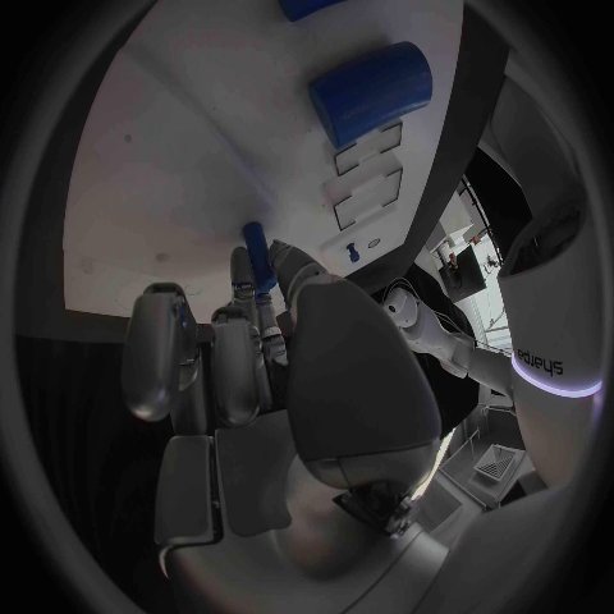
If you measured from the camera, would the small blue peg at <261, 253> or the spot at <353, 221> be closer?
the small blue peg at <261, 253>

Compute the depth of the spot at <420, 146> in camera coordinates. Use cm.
roughly 11.4 cm

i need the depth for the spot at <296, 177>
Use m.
roughly 0.116 m

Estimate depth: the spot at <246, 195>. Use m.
roughly 0.100 m

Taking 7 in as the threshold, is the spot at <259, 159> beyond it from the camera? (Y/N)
N

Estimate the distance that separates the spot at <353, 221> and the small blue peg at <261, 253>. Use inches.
roughly 3.8 in

